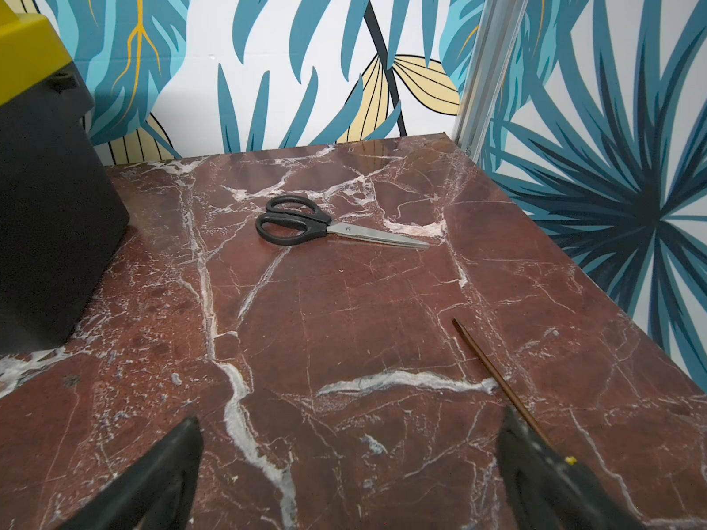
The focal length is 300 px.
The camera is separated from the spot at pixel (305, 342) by 8.7 in.
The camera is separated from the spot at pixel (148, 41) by 12.5 in.
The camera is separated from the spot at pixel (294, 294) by 9.8 in.
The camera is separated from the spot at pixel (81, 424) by 7.0 in.
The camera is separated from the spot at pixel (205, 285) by 9.9 in.
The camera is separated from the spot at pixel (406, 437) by 7.1 in.
